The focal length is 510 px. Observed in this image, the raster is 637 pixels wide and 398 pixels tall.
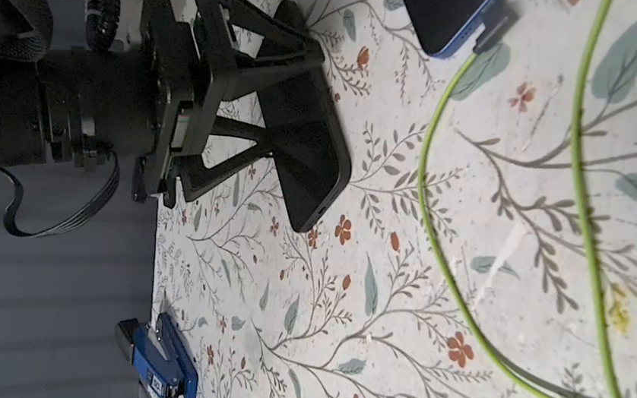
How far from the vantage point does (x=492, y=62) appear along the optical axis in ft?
0.714

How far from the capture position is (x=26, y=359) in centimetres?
68.9

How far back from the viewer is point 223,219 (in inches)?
18.95

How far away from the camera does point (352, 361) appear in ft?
0.945

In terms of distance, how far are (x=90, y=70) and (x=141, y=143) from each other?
42 mm

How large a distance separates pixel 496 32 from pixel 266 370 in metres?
0.278

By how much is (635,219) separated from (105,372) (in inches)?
29.33

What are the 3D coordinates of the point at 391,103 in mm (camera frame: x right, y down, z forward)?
(38, -47, 273)

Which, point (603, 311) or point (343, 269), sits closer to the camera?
point (603, 311)

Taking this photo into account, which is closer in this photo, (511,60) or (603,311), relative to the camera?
(603,311)

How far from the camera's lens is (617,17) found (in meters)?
0.172

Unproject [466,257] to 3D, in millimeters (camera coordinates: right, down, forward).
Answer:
(64, 24, 222)

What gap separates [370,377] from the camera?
10.77 inches

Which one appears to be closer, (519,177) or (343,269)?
(519,177)

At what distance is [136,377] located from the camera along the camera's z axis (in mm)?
752

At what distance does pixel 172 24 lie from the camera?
272 mm

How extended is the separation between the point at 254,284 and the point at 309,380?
0.343 feet
